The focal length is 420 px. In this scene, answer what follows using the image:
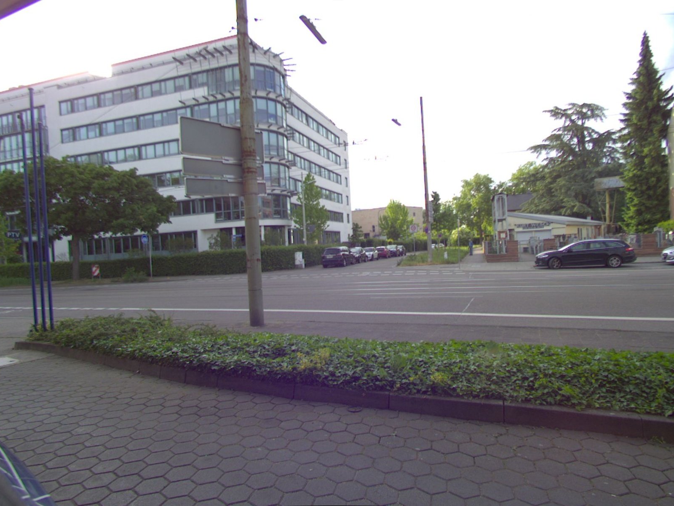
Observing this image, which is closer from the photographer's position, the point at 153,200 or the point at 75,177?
the point at 75,177

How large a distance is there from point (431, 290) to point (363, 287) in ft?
11.9

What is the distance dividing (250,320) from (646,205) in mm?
41979

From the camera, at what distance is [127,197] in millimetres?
31375

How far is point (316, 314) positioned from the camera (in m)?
11.3

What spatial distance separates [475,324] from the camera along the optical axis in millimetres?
8944

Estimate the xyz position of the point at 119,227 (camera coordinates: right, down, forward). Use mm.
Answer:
(-15387, -1744, 29916)

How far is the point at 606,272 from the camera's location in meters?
19.4

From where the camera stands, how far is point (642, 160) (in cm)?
3877

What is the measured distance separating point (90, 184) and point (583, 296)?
31328mm

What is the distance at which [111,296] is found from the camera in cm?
2066

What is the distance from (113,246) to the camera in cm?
4657

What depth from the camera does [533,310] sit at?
10.1m

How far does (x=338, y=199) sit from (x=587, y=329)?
62.4 meters

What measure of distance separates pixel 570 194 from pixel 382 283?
62369 mm

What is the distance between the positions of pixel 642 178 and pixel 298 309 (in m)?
39.9

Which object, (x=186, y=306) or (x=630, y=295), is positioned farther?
(x=186, y=306)

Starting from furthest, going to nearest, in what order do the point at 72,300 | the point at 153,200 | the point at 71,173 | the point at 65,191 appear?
the point at 65,191, the point at 153,200, the point at 71,173, the point at 72,300

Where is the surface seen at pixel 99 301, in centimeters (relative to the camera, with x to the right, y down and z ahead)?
(-1044, 206, 1855)

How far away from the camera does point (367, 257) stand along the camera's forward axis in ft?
143

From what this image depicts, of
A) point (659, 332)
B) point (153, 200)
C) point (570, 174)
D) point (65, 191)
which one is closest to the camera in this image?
point (659, 332)

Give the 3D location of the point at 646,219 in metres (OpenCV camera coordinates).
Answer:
(28.39, -3.04, 38.28)

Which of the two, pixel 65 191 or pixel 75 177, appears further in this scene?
pixel 65 191
